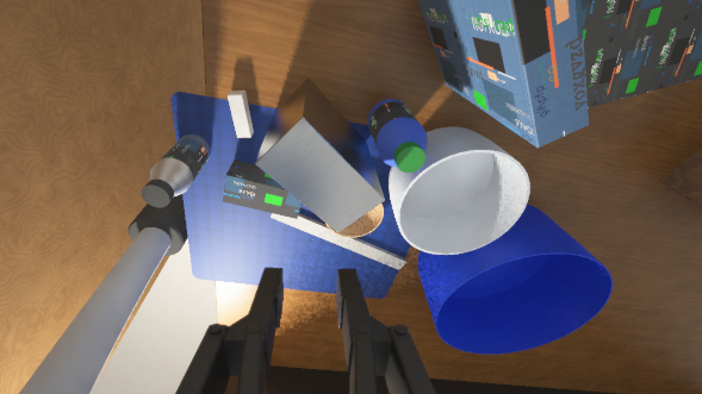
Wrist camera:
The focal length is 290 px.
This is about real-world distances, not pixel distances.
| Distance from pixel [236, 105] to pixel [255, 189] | 114 millimeters |
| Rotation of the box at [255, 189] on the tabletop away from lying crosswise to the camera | 20° |
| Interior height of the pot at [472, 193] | 81 millimeters |
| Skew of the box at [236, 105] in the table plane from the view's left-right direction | 90° |
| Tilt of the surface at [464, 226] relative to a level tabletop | 87° |
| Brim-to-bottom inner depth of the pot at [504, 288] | 118 millimeters |
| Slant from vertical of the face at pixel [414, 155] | 89° |
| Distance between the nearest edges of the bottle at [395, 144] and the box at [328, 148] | 14 millimeters |
